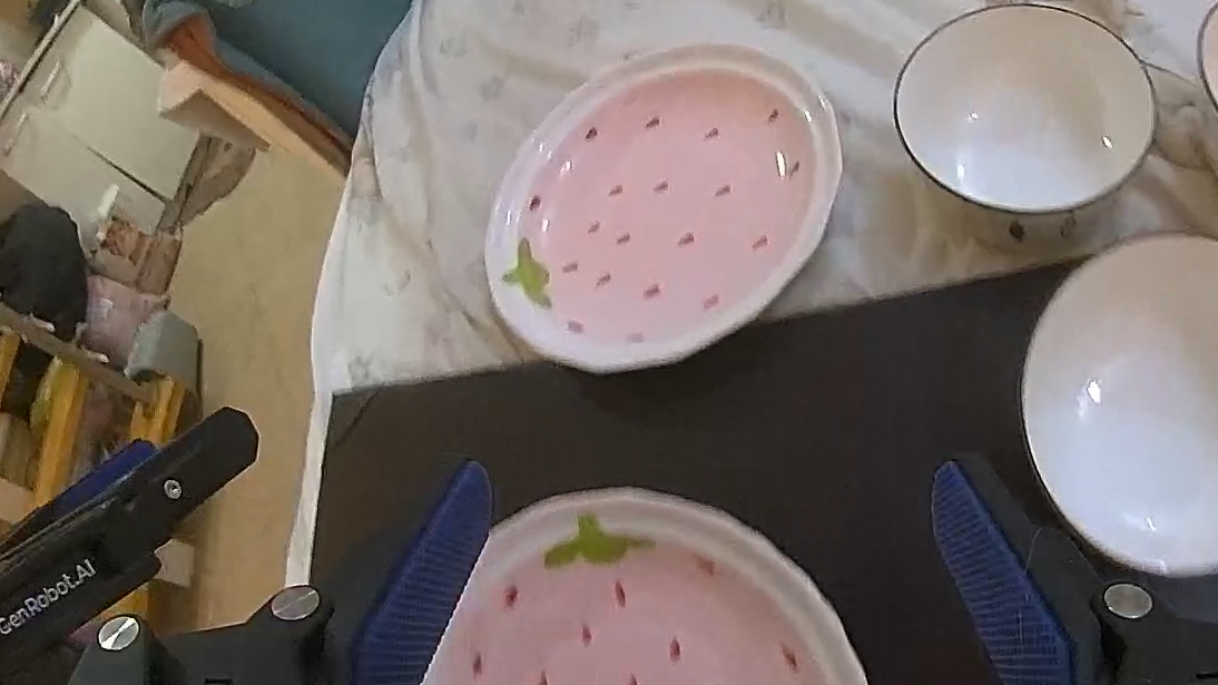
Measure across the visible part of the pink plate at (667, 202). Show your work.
Actual size ≈ 19.9 cm
Edge pixels: (534, 349), (787, 67)
Size in the image = sqrt((787 - 534)^2 + (349 - 67)^2) = 379 px
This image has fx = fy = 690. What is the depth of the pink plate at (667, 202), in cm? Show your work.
Distance from the camera = focal length * actual size / size in the image = 690 * 19.9 / 379 = 36.2 cm
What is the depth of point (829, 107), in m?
0.328
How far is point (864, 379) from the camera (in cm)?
28.1
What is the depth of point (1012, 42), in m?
0.283
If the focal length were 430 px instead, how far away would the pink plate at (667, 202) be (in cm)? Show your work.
Distance from the camera = focal length * actual size / size in the image = 430 * 19.9 / 379 = 22.6 cm
